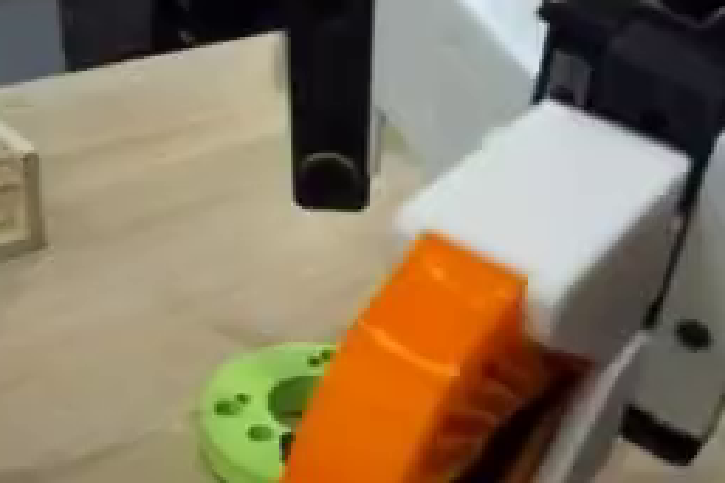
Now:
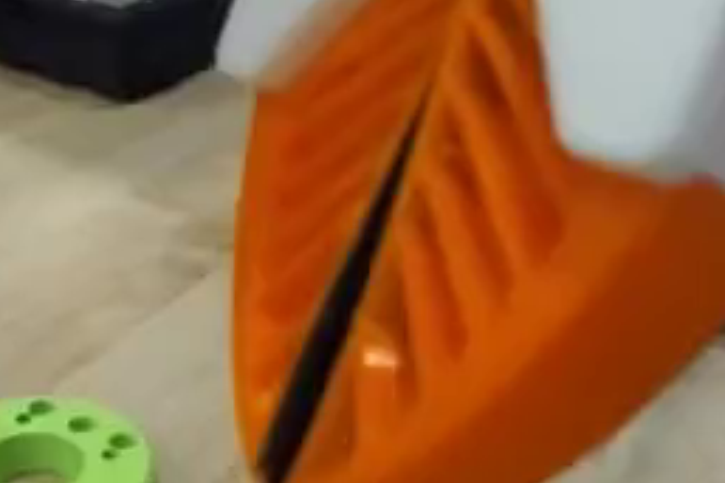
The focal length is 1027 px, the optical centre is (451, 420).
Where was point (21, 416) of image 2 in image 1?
[312, 359]
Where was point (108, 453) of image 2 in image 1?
hidden
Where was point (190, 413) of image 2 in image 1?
hidden
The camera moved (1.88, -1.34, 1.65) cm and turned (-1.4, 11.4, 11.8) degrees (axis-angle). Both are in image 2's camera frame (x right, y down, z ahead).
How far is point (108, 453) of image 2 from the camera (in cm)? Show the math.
Match in image 1: hidden, so can't triangulate
Depth: about 39.1 cm
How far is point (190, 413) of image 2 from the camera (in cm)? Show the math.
Match in image 1: hidden, so can't triangulate
Depth: about 44.5 cm
